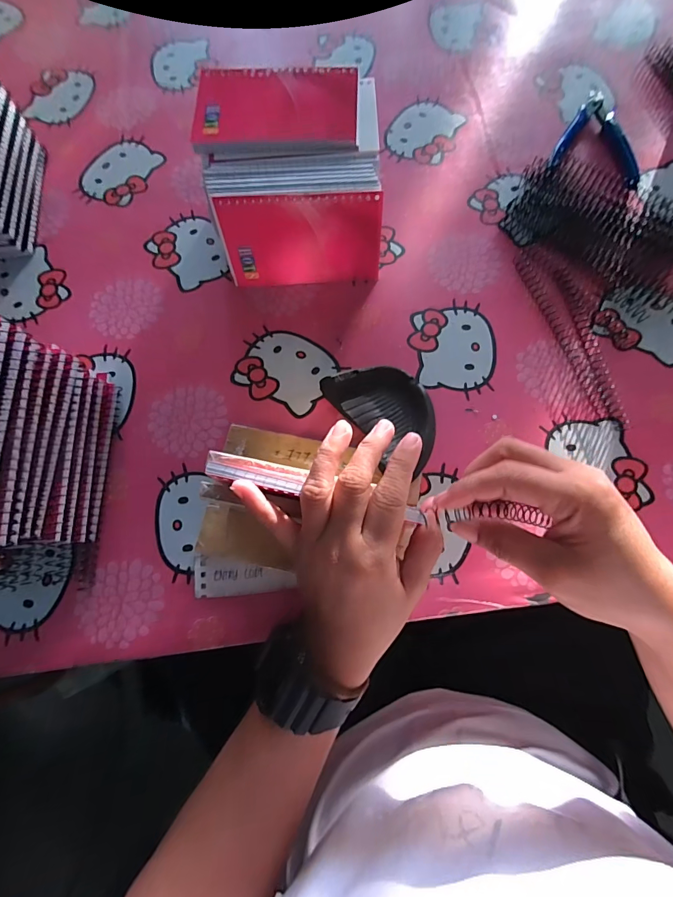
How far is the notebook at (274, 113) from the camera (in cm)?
31.4
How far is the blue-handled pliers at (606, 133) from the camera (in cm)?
39.1
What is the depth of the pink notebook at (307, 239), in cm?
32.9
